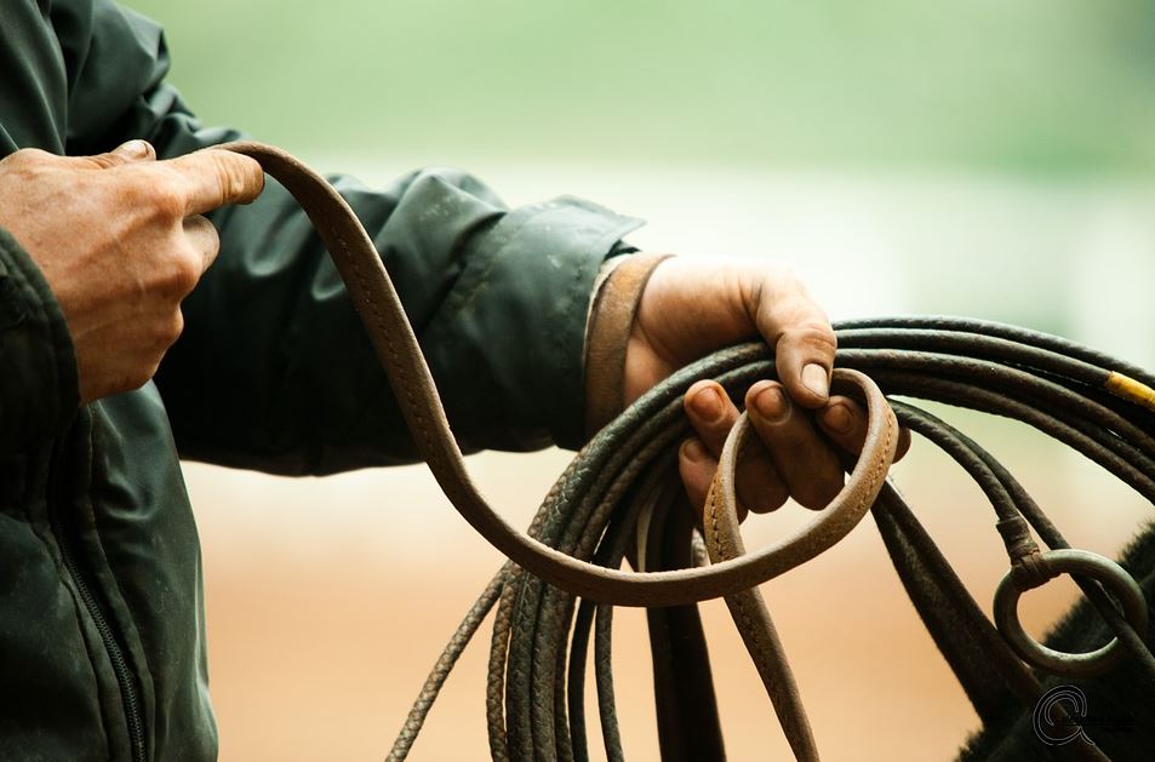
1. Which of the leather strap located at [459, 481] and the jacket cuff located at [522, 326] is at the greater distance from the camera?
the jacket cuff
